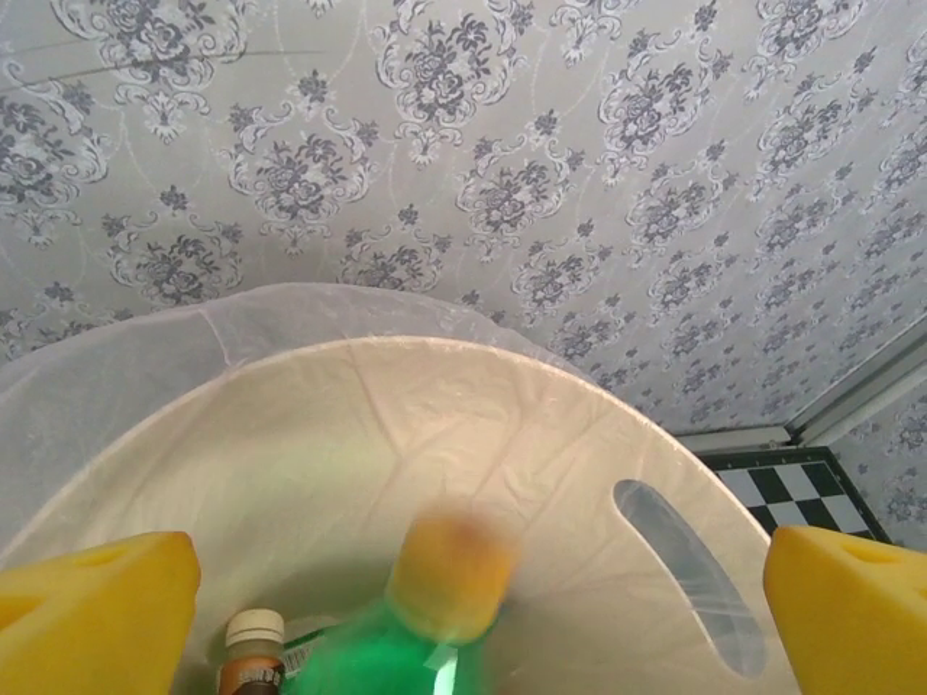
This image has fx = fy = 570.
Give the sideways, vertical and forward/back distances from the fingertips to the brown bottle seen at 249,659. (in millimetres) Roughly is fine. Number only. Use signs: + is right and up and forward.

[-125, -219, 137]

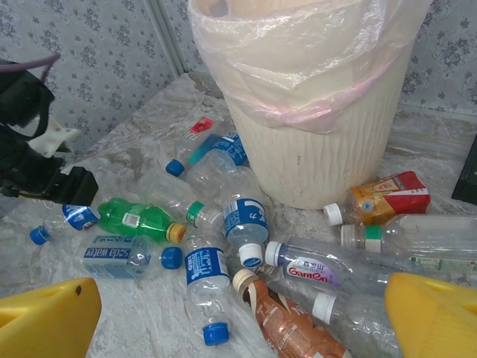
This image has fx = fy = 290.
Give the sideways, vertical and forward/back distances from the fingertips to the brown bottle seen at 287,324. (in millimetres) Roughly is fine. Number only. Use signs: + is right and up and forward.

[50, -196, 141]

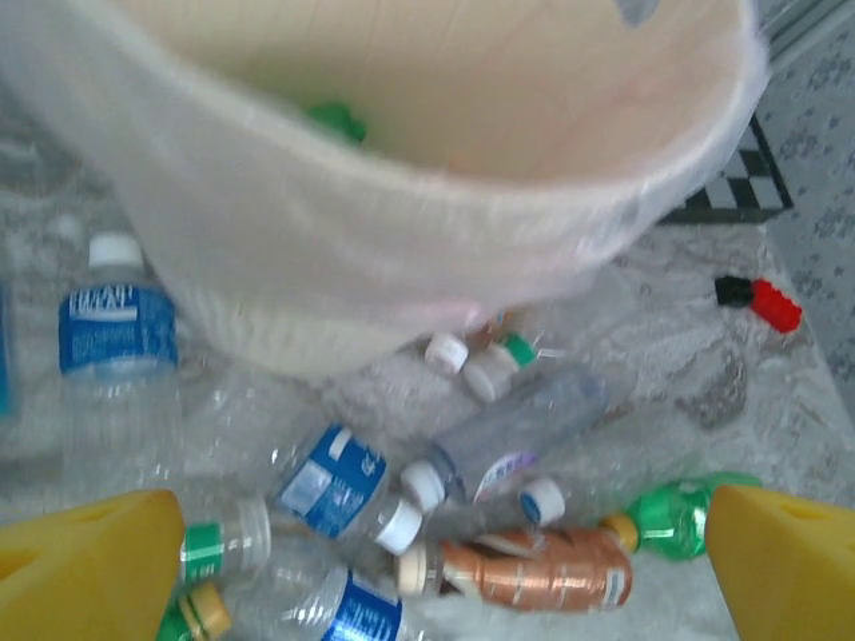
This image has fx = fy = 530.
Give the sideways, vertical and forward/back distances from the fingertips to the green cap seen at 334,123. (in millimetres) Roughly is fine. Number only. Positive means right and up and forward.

[-85, 34, 374]

